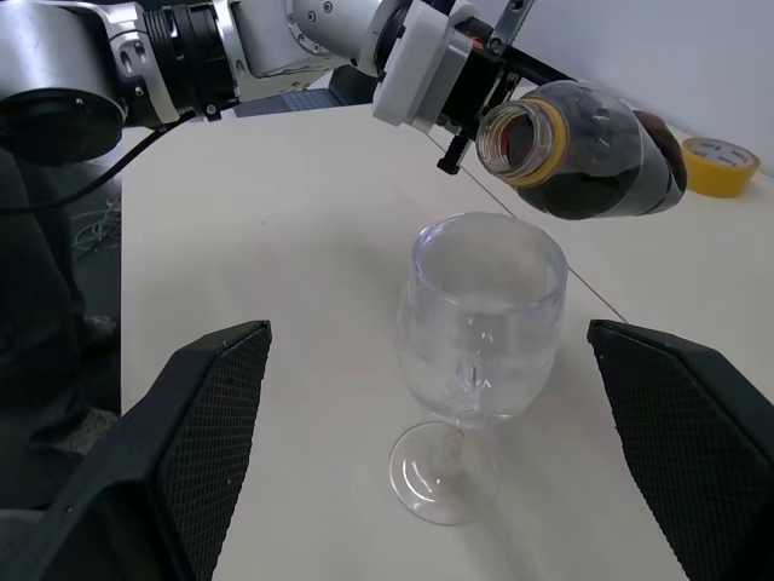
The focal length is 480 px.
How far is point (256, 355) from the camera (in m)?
0.094
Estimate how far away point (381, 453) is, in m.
0.298
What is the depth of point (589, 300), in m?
0.409
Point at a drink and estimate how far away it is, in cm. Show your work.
Pixel: (604, 168)
Edge pixels: (553, 215), (612, 96)
Span in the image = √((612 - 553)² + (215 - 96)²) = 133 px
Actual span ≈ 5.1 cm
Distance from the camera = focal length · actual span / span in the image = 480 · 5.1 / 133 = 18.4 cm
